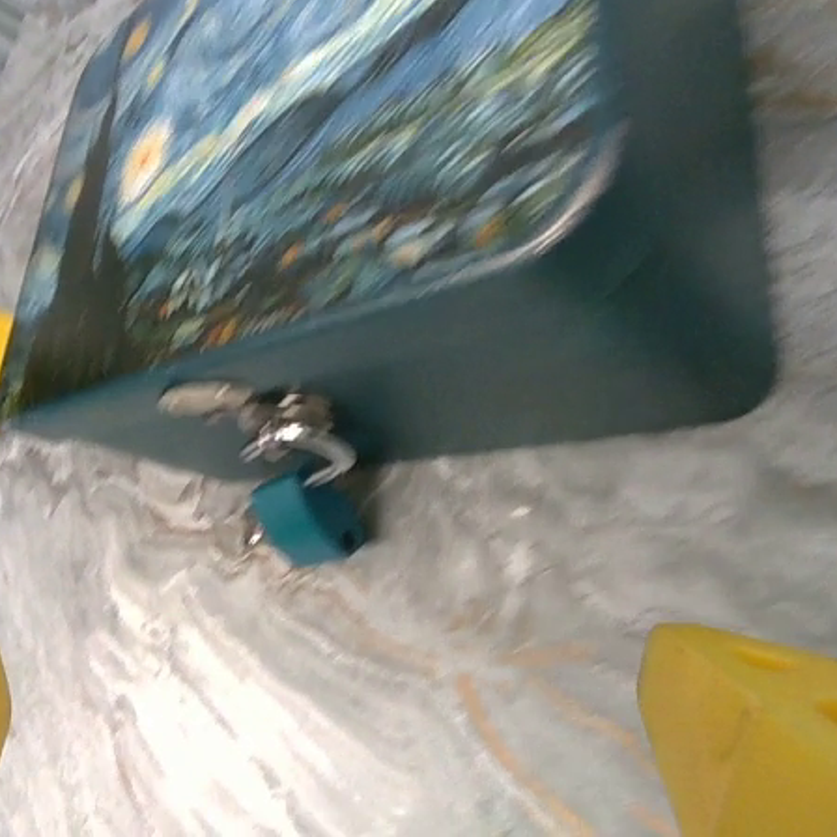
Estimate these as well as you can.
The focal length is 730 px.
1. Is the hasp lost if only the right half of the frame is kept?
yes
2. Is the pixel column number of the hasp higher than that of the image's centre column?
no
